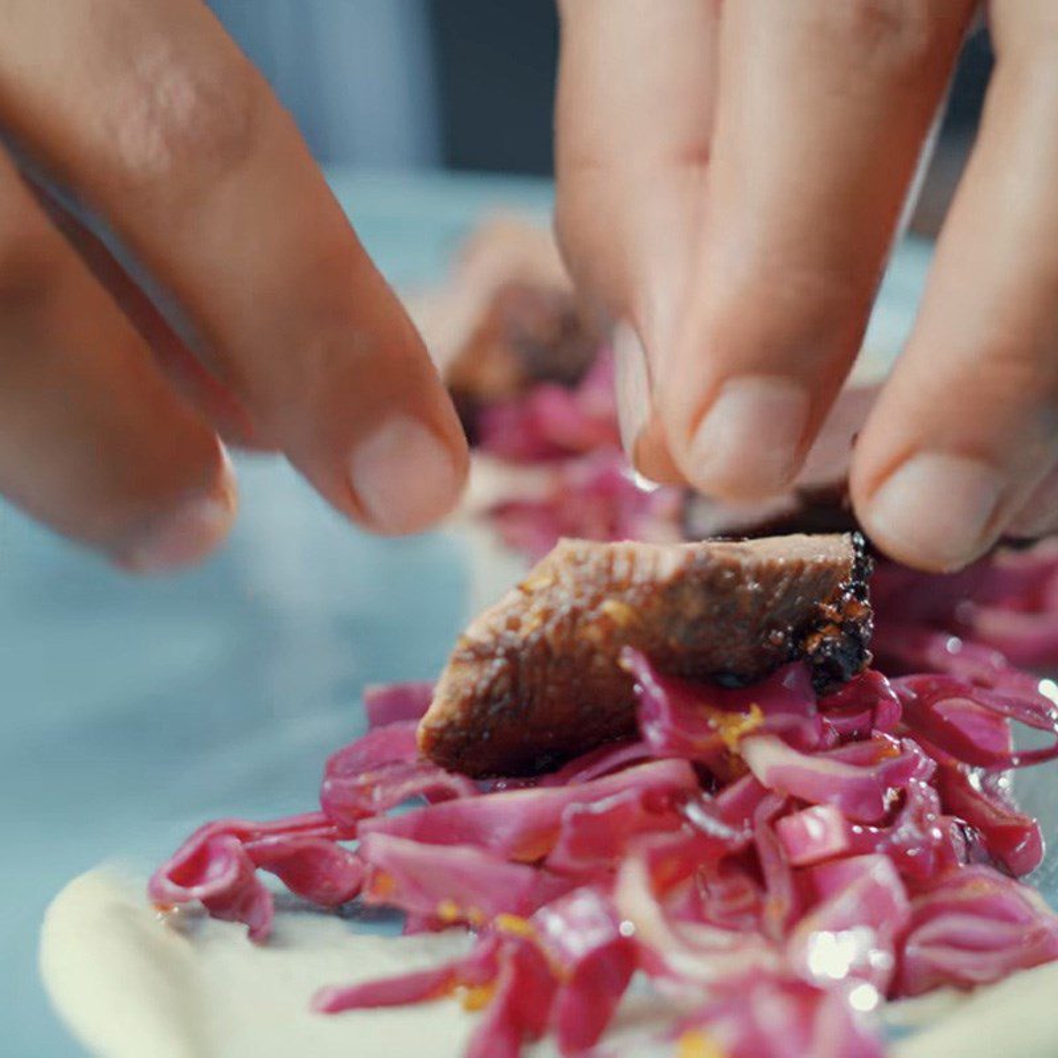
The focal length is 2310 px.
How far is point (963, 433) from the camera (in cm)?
20.4
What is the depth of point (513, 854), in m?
0.232
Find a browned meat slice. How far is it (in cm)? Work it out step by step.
Pixel: (653, 611)
Edge pixels: (423, 718), (868, 568)
Size in the image = sqrt((868 - 423)^2 + (718 - 568)^2) = 470 px
Actual size: about 4.8 cm
Distance from the camera = focal length * actual size / size in the image = 2310 * 4.8 / 470 = 23.6 cm
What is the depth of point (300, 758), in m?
0.276
